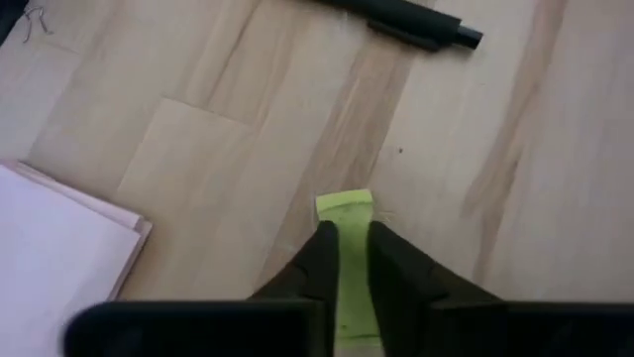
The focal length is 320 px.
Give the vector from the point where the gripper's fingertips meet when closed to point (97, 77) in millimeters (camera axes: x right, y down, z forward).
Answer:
(-90, -55, 6)

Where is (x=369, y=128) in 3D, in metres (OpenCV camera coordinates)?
(0.016, -0.016, 0.099)

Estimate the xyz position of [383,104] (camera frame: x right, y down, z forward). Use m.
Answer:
(0.020, -0.023, 0.100)

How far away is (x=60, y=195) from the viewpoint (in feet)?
0.340

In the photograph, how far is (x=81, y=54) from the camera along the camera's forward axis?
117 millimetres

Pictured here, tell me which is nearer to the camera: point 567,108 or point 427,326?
point 427,326

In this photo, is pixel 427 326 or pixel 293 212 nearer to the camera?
pixel 427 326

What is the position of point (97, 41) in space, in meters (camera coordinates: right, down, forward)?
(-0.081, -0.051, 0.117)

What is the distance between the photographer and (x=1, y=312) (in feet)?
0.331

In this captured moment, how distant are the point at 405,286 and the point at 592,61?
89mm

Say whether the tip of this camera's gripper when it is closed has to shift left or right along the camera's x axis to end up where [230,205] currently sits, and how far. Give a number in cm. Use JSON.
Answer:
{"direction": "left", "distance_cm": 3.8}

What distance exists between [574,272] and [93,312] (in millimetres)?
108

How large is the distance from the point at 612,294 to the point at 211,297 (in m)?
0.112

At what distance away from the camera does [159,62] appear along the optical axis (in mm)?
112

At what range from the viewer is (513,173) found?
0.302 feet

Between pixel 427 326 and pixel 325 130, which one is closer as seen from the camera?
pixel 427 326

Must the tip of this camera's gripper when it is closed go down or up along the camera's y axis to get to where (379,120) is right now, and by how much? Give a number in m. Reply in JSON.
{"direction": "up", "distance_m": 0.037}

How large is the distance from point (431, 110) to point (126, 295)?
112 mm

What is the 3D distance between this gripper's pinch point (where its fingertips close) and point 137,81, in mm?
91

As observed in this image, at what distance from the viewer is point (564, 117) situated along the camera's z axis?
0.092m

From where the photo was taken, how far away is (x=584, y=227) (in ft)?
0.288

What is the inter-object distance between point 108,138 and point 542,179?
0.139m

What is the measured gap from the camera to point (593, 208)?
0.289 ft

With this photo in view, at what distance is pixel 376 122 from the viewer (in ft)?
0.326

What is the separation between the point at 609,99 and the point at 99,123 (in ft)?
0.532
